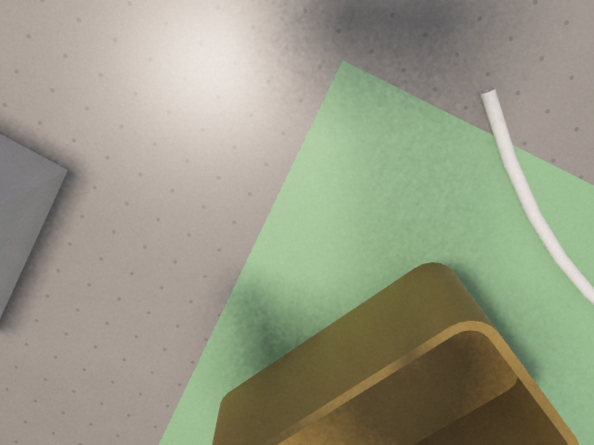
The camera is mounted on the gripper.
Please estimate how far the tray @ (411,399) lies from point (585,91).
5.1 inches
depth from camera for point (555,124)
6.6 inches
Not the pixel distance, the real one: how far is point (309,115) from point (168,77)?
1.9 inches
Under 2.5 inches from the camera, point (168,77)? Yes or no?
No
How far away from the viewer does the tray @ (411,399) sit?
7.9 inches
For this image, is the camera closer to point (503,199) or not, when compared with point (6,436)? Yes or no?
Yes
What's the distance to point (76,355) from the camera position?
7.7 inches
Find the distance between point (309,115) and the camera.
6.5 inches
